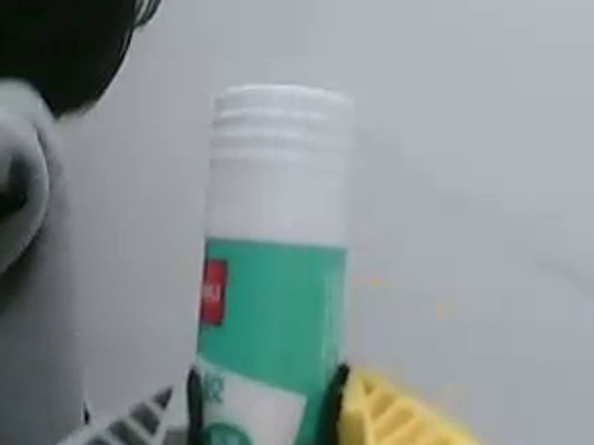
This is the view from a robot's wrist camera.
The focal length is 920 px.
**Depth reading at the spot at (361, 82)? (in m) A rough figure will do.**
0.95

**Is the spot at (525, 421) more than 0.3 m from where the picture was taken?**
Yep

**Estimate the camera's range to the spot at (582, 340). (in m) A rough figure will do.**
0.74

